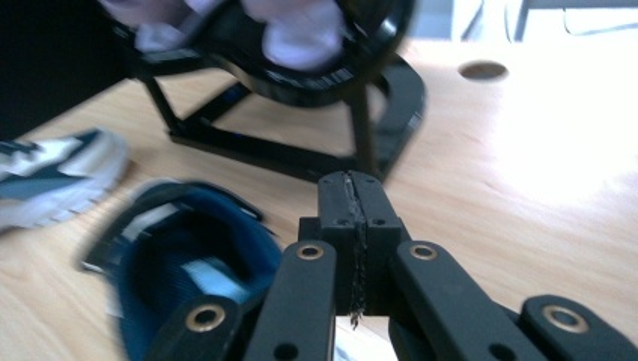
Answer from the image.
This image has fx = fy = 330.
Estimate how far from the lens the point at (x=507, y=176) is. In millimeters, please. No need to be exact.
249
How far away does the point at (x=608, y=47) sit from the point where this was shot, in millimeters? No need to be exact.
354
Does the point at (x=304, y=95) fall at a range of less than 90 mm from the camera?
no
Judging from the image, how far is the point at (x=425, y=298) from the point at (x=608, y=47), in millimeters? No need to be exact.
454
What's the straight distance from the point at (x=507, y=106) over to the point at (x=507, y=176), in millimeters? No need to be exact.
102
